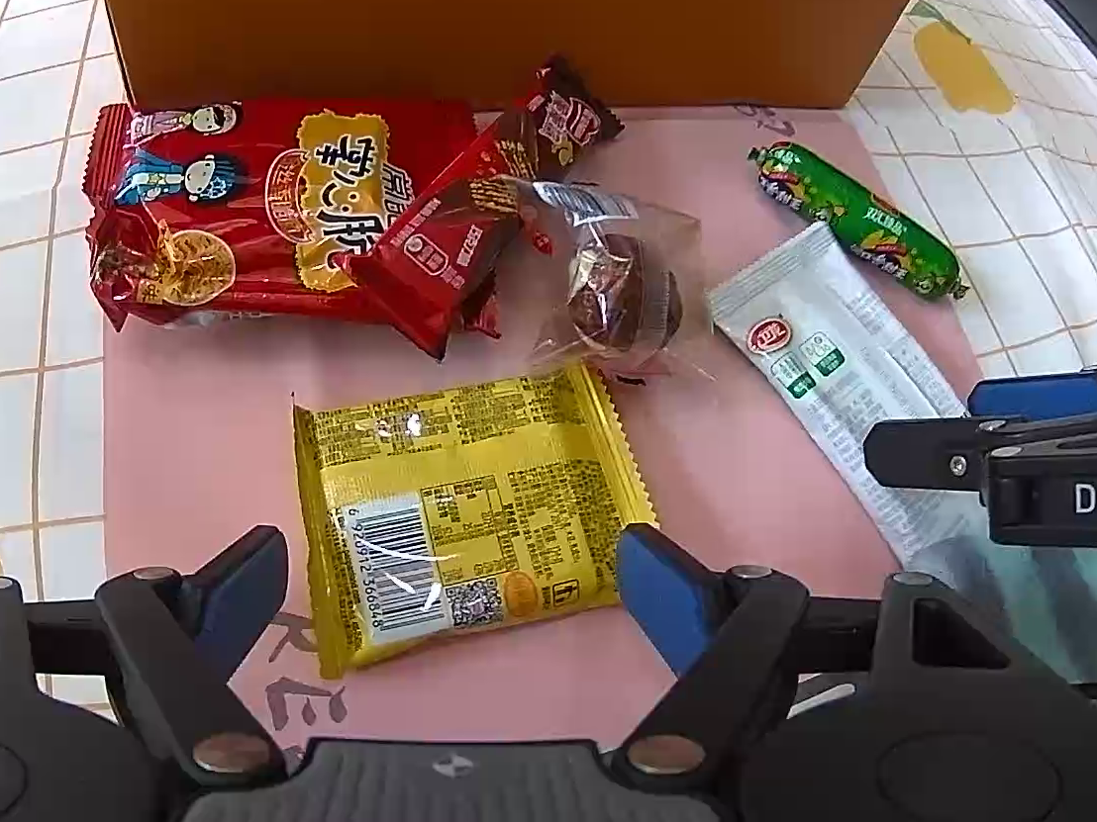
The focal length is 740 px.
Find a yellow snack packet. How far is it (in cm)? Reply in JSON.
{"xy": [463, 509], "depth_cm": 17.1}
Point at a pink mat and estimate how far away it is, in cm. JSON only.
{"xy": [190, 415], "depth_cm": 18.6}
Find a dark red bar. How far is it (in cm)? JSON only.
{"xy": [497, 177], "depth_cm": 19.8}
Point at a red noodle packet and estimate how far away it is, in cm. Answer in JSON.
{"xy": [250, 207], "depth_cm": 18.9}
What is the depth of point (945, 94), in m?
0.300
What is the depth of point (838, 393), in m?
0.203
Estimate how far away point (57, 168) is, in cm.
22.3
